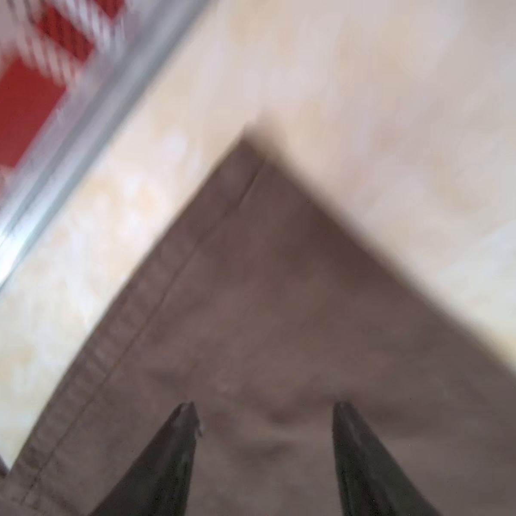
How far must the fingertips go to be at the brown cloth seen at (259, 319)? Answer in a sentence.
The separation between the fingertips and the brown cloth seen at (259, 319) measures 51 millimeters.
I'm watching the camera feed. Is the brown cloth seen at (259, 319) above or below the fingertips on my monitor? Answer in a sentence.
The brown cloth seen at (259, 319) appears above the fingertips in the frame.
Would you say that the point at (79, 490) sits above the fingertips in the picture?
No.
